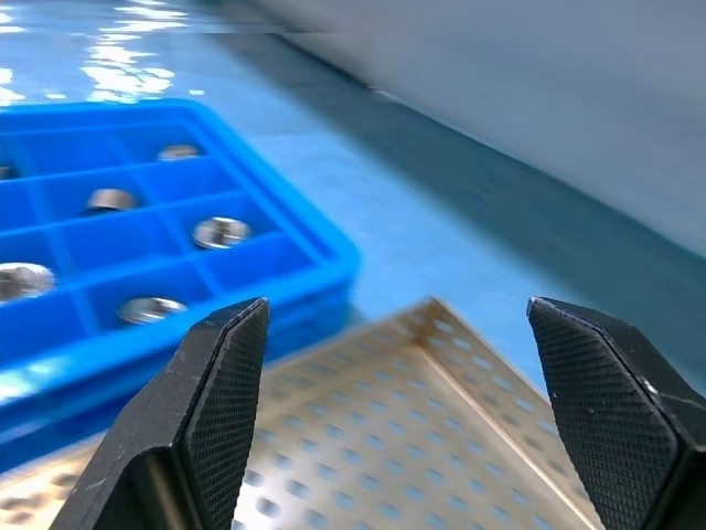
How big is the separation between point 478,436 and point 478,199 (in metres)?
0.262

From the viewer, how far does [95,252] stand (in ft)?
0.774

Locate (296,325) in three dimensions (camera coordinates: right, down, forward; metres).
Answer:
(-0.025, 0.029, 0.209)

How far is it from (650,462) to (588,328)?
0.025 meters

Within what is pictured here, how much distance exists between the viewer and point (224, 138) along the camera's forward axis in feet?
1.006

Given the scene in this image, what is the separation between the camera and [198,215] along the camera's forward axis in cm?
26.7

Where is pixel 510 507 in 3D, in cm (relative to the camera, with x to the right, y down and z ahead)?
(7.5, 11.2, 19.7)

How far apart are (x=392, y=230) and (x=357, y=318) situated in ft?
0.367

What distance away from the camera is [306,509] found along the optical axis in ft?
0.590

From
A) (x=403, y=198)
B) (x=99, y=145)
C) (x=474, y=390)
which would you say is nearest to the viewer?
(x=474, y=390)

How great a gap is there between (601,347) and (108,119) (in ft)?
1.102

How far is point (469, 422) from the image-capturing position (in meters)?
0.227

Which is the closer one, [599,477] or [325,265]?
[599,477]

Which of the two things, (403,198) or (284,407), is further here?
(403,198)

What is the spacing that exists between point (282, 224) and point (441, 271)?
0.430 feet

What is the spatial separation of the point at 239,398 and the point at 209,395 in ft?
0.048

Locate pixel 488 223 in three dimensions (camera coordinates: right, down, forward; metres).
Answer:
(0.127, -0.037, 0.392)

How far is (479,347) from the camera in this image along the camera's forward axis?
237 millimetres

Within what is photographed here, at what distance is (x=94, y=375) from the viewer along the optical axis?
0.148 meters

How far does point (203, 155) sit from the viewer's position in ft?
1.057

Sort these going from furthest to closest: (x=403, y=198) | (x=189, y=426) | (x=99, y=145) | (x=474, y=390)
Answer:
(x=403, y=198) → (x=99, y=145) → (x=474, y=390) → (x=189, y=426)

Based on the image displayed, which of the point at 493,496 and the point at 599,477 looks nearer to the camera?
the point at 599,477

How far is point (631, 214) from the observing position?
18.03 inches
